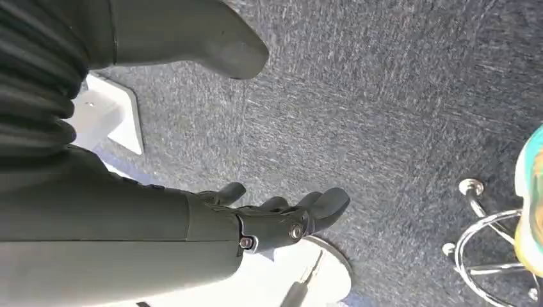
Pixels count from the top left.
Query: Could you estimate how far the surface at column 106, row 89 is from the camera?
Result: approximately 112.1 cm
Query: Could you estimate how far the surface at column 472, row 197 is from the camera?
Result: approximately 59.4 cm
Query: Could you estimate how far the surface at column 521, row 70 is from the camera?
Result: approximately 48.6 cm
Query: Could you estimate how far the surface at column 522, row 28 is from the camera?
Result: approximately 46.0 cm
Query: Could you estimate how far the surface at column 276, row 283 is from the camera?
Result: approximately 115.6 cm
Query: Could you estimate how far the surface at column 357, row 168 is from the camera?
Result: approximately 74.9 cm
